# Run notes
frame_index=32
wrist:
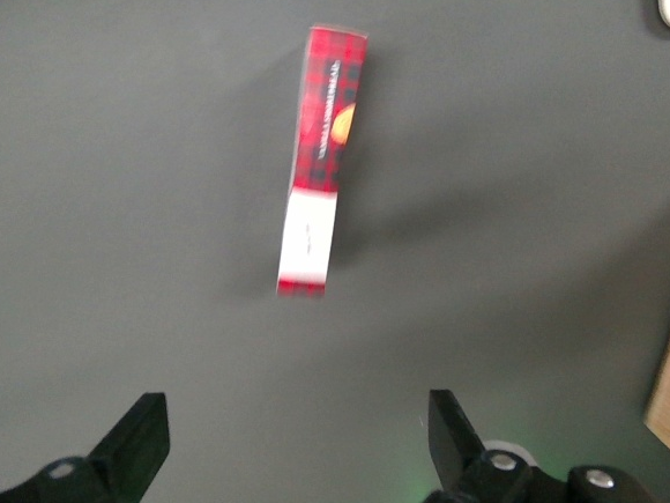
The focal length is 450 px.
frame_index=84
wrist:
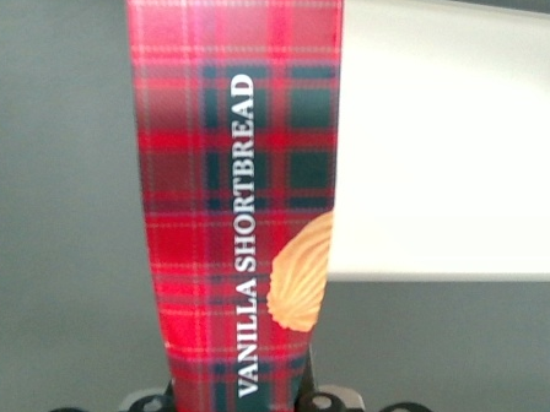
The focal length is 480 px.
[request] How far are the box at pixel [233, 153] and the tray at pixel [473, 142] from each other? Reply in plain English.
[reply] I get 0.441 metres.
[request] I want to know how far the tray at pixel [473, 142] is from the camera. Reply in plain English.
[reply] Approximately 0.470 metres.
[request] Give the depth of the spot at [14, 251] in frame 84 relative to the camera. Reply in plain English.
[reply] 0.417 metres.
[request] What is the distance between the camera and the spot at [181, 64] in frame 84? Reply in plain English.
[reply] Looks like 0.079 metres.
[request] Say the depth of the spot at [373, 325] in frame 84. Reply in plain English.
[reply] It's about 0.505 metres away.
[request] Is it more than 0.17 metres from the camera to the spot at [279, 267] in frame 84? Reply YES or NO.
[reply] NO
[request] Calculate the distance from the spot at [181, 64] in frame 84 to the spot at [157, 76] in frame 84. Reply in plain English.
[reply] Roughly 0.004 metres in a straight line.
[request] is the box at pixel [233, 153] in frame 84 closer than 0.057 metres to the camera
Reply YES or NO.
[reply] NO
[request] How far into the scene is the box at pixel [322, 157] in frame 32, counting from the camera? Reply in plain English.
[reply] About 0.346 metres from the camera.
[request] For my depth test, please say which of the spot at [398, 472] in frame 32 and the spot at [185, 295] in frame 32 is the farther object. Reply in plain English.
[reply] That's the spot at [398, 472] in frame 32.
